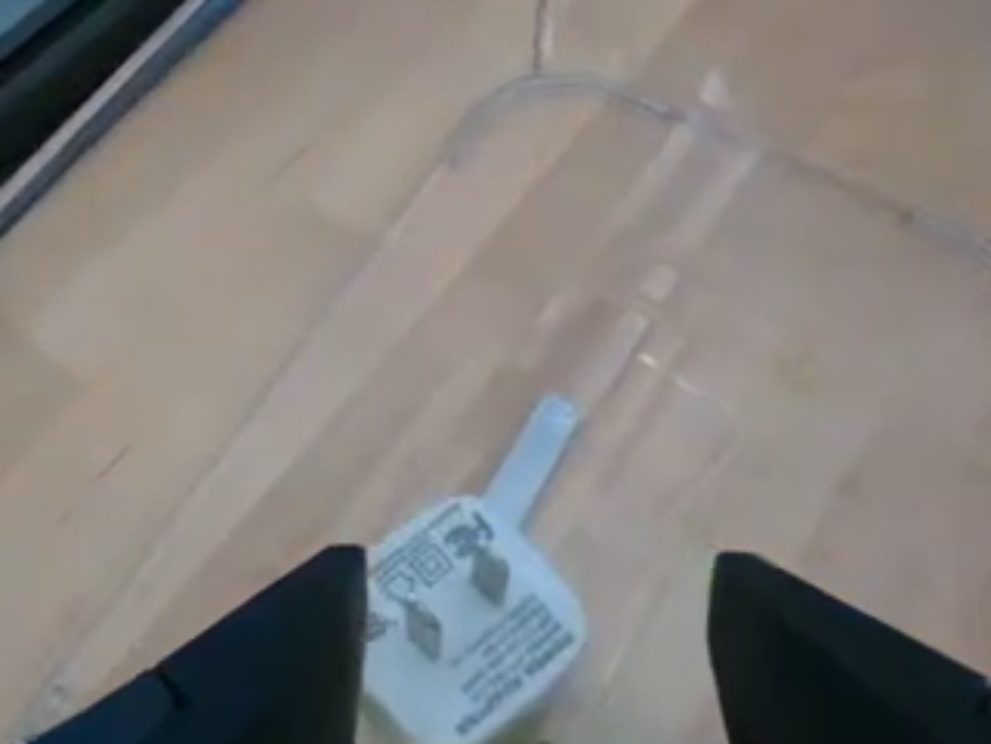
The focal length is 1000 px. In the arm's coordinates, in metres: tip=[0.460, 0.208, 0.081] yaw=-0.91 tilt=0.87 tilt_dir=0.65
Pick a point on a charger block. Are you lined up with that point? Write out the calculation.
Charger block: at (476, 634)
Spot straight below the gripper: (504, 700)
Gap right in the picture ≈ -0.004 m
Gap up in the picture ≈ 0.009 m
Picture right, in the arm's axes = (cos(yaw), sin(yaw)) = (cos(-0.91), sin(-0.91)) = (0.614, -0.790)
Picture up, in the arm's axes = (-sin(yaw), cos(yaw)) = (0.790, 0.614)
Move = gap right · picture right + gap up · picture up = -0.004 · (0.614, -0.790) + 0.009 · (0.790, 0.614) = (0.005, 0.009) m
Target = tip + move = (0.460, 0.208) + (0.005, 0.009) = (0.465, 0.217) m
Length of the move = √(0.005² + 0.009²) = 0.010 m
Lined up (within 0.02 m)? 0.010 < 0.02, so yes
